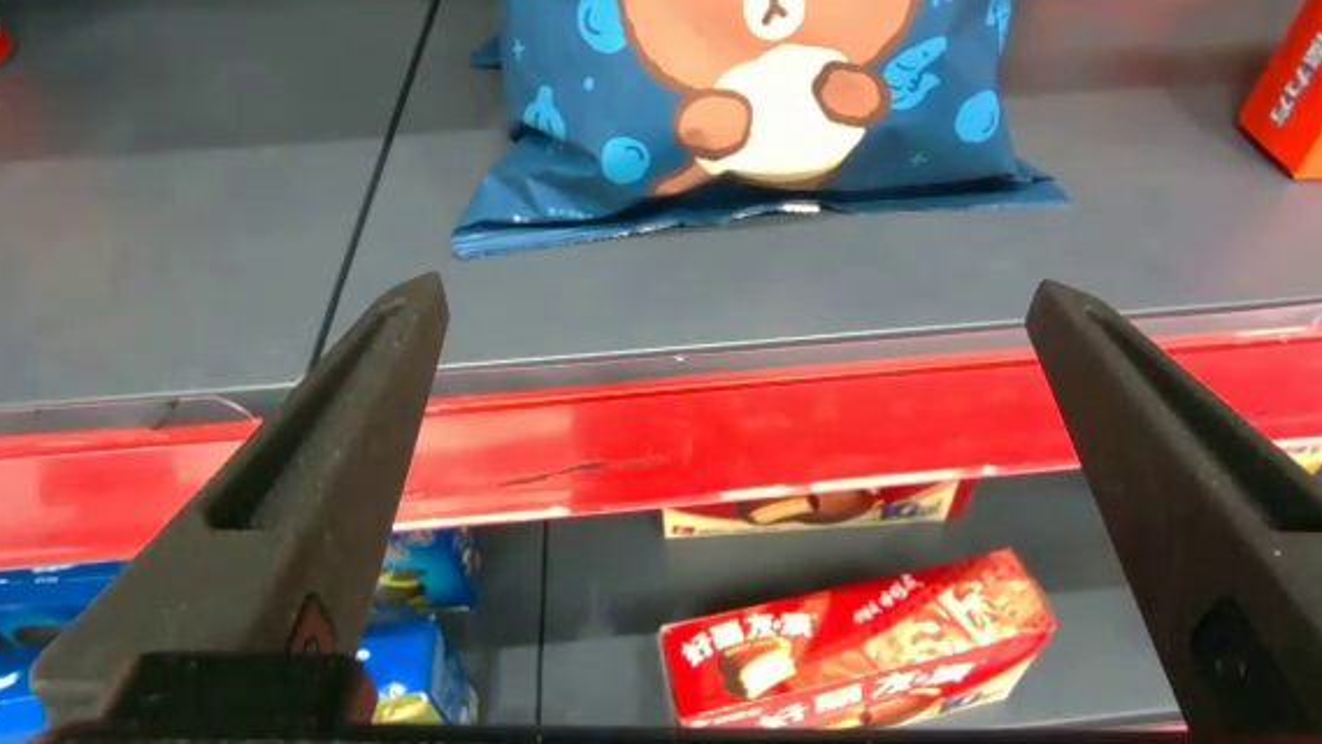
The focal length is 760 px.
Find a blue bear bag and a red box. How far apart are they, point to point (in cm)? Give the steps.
Blue bear bag: at (751, 56), depth ≈ 25.1 cm
Red box: at (867, 642), depth ≈ 47.6 cm
Gap in the image plane ≈ 30.4 cm
Depth gap = 47.6 − 25.1 = 22.5 cm
Total distance = √(gap in the image plane² + depth gap²) = √(30.4² + 22.5²) = 37.8 cm
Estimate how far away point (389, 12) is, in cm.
41.4
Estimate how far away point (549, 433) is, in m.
0.226
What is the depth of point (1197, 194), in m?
0.274
